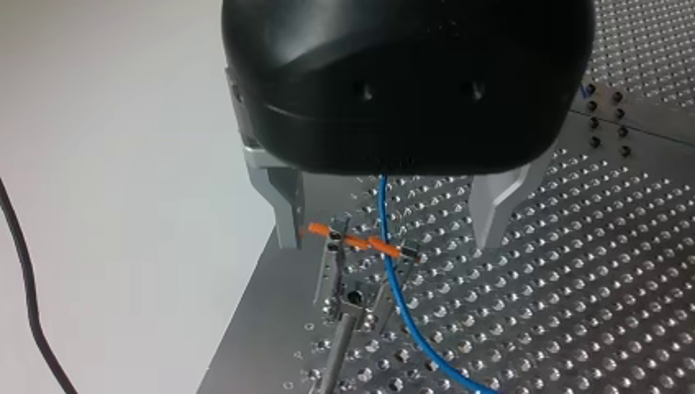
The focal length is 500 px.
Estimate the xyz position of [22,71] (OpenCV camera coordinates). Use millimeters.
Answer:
(-297, -127, 447)

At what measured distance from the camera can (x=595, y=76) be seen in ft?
1.863

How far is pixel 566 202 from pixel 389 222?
0.537 ft

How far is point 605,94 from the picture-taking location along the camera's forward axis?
1.797 feet

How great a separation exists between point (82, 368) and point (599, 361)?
33.1 cm

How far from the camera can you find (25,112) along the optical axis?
41.6 centimetres

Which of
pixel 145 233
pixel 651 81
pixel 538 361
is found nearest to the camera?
pixel 538 361

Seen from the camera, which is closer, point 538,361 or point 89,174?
point 538,361

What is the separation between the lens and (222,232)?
36.8cm

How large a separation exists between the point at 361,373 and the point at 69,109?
0.329m

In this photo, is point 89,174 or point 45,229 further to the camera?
point 89,174

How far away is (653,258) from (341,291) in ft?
1.058

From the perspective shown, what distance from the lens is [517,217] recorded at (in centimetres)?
41.9

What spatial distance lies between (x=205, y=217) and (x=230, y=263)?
47 mm

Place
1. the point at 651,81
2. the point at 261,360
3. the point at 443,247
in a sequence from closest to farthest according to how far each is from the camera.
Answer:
the point at 261,360 → the point at 443,247 → the point at 651,81

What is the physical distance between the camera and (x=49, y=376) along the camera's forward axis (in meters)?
0.290

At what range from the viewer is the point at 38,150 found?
39.2 centimetres

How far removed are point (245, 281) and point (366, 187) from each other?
128 millimetres

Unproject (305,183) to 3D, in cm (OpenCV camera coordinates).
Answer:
(-3.9, -2.4, 40.5)

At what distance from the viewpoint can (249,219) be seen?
37.9 centimetres

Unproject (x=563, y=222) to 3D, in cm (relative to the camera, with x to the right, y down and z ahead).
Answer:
(17.6, 0.8, 41.9)

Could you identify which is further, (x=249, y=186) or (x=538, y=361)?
(x=249, y=186)

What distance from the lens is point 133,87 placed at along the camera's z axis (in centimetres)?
45.4
